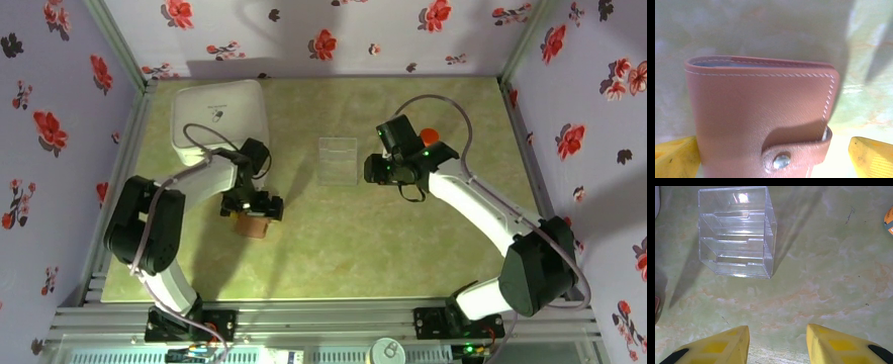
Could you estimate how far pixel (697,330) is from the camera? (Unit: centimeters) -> 26.4 cm
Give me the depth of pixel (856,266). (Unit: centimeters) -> 21.3 cm
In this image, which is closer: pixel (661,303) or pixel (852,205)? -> pixel (852,205)
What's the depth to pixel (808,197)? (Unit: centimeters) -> 23.4 cm
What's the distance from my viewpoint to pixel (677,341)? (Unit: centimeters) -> 27.1 cm
